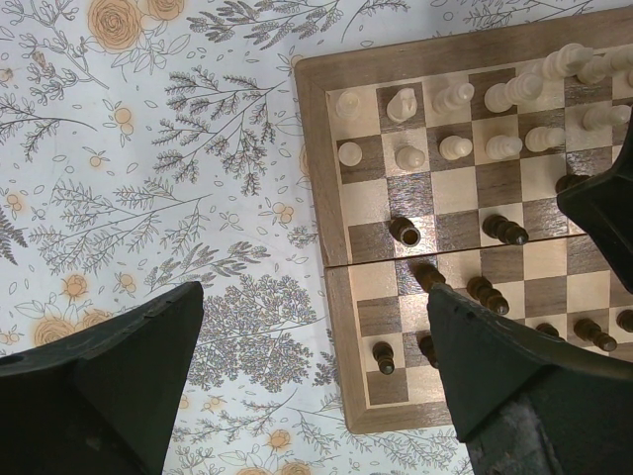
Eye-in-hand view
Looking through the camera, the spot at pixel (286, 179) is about 29.7 cm away.
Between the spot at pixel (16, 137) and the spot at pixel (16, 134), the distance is 0.2 cm.
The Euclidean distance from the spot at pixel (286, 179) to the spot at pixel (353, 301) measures 10.5 cm.
